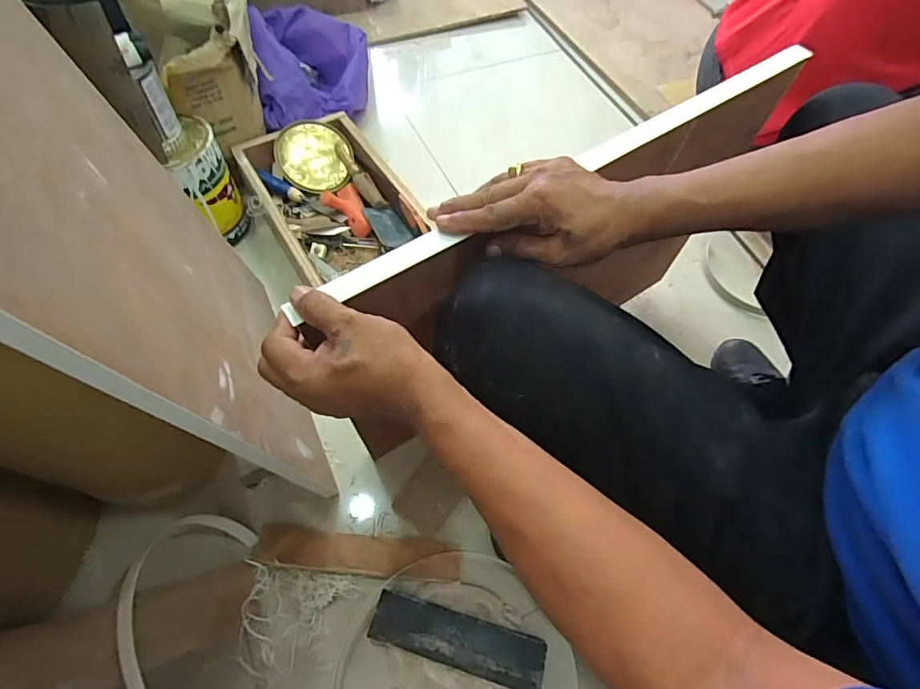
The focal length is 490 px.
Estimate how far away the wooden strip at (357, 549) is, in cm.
67.5
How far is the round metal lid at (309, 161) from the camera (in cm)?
101.4
